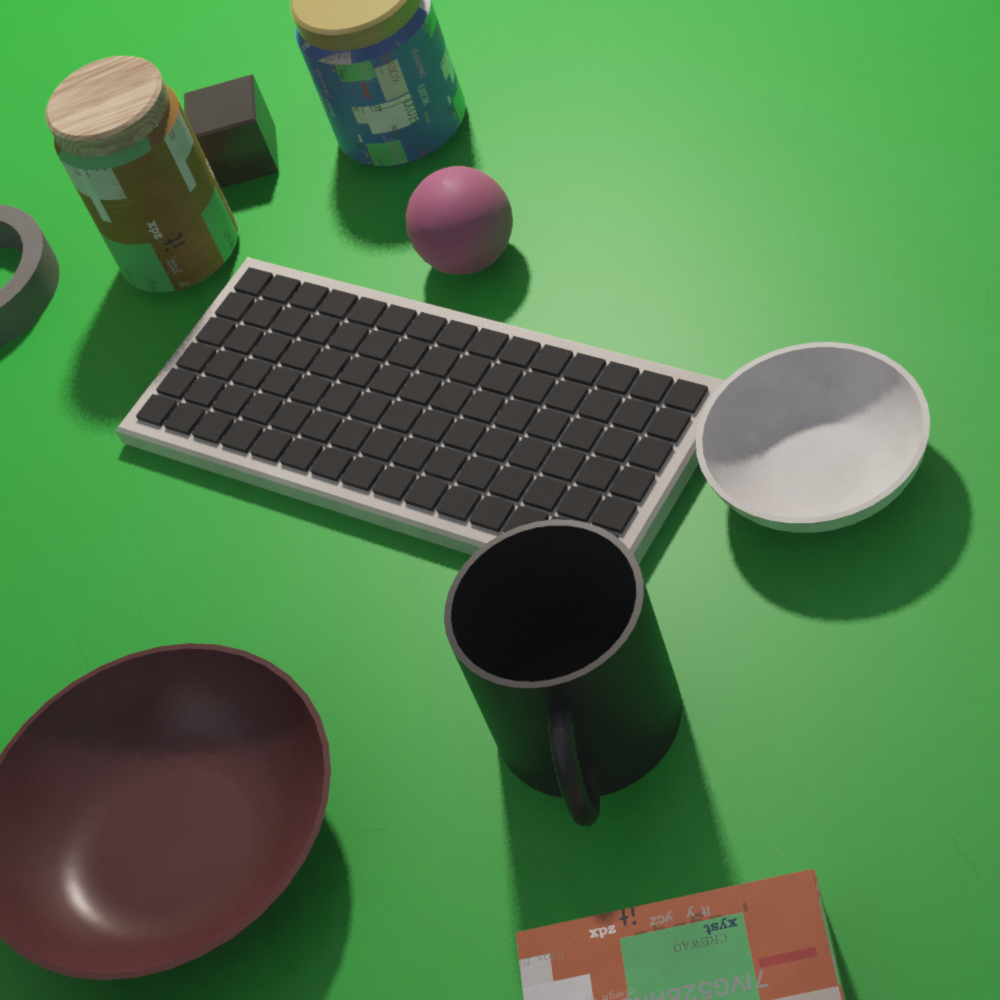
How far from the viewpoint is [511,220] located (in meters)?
1.12

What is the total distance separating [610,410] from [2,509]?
0.33m

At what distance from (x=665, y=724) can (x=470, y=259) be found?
0.31 meters

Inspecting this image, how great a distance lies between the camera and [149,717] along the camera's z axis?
99.1cm

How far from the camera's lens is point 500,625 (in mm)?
939

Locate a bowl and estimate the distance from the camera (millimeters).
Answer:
[157, 810], 970 millimeters

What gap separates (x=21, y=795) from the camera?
0.97 metres

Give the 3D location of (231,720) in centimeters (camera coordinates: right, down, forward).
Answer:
(-12.4, 10.2, 98.0)

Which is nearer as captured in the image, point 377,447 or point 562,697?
point 562,697

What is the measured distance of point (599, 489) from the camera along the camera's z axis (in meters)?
1.01

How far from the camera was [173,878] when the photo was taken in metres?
0.94

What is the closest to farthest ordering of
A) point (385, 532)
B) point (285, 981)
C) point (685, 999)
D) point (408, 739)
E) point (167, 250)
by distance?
1. point (685, 999)
2. point (285, 981)
3. point (408, 739)
4. point (385, 532)
5. point (167, 250)

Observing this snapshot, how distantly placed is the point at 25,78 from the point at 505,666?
604 millimetres

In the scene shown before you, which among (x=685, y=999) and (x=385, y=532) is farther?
(x=385, y=532)

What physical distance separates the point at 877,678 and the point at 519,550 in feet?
0.54

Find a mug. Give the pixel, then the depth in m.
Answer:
(556, 629), 0.963 m

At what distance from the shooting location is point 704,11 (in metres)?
1.23

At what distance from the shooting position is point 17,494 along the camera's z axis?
3.683 feet

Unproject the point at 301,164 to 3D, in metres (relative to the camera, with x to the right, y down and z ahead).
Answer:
(-0.115, -0.194, 1.232)
